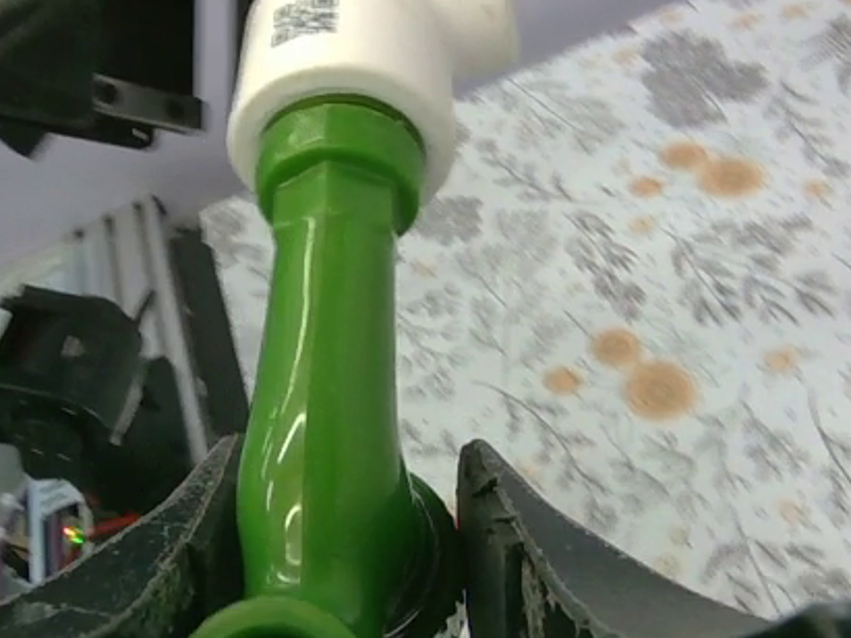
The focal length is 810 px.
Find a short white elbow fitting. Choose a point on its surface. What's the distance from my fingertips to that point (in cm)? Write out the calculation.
Where the fingertips would meet: at (357, 459), depth ≈ 14.9 cm
Short white elbow fitting: at (388, 9), depth ≈ 12.5 cm
Forward = object depth - fingertip depth = 12.5 - 14.9 = -2.4 cm
Right of the fingertips ≈ 0.5 cm
Down from the fingertips ≈ -7.2 cm
Total distance = √(forward² + right² + down²) = √((-2.4)² + 0.5² + (-7.2)²) = 7.6 cm
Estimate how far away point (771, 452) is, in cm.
41.6
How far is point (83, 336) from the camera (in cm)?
42.8
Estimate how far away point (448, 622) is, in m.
0.120
